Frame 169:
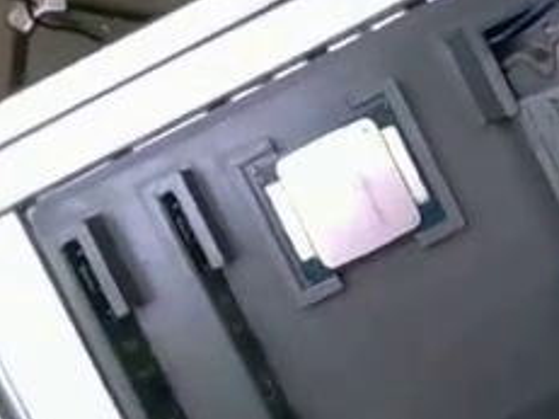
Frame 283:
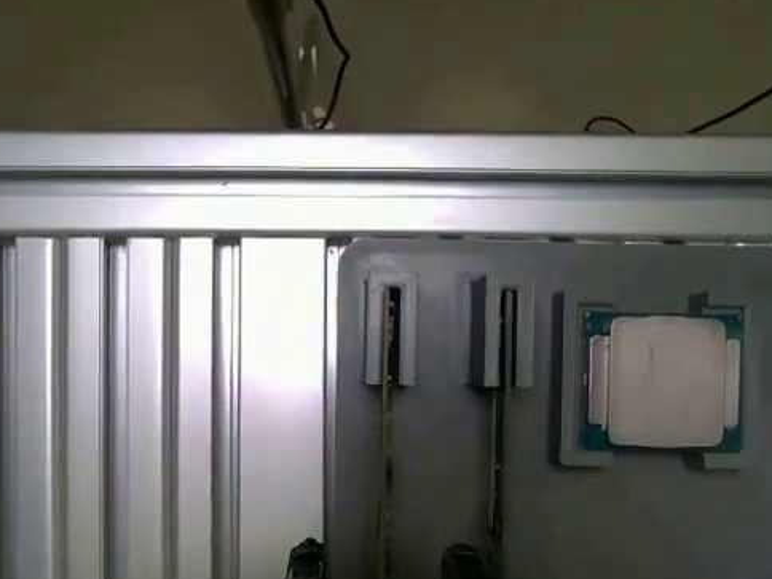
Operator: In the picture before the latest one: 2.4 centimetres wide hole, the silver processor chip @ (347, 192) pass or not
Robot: No
